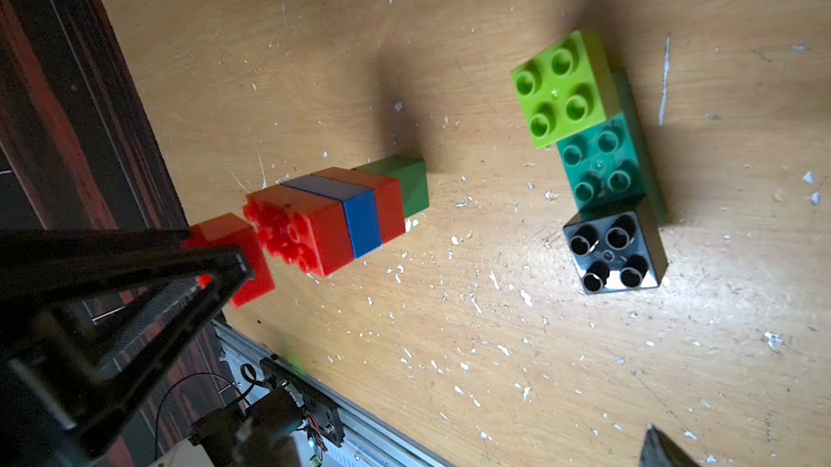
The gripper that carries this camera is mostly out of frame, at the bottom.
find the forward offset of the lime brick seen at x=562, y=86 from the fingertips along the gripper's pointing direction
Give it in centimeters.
The lime brick seen at x=562, y=86 lies ahead of the gripper tips, along the gripper axis, by 8.8cm.
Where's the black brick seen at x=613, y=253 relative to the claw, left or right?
The black brick seen at x=613, y=253 is positioned to the gripper's right.
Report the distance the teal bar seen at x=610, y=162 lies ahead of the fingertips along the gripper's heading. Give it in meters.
Along where the gripper points, the separation between its tips and the teal bar seen at x=610, y=162 is 0.093m.
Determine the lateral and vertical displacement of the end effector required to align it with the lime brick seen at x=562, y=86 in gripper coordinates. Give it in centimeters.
In gripper coordinates, pointing the fingers straight at the lime brick seen at x=562, y=86 calls for a shift of 3.7cm to the right and 7.3cm up.
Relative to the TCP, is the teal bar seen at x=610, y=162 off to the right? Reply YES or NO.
YES
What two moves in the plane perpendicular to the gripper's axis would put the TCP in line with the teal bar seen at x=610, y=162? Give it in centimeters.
The in-plane displacement from the gripper axis to the teal bar seen at x=610, y=162 amounts to 6.1cm to the right and 4.4cm up.
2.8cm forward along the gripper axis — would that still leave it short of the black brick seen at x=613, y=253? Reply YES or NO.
YES
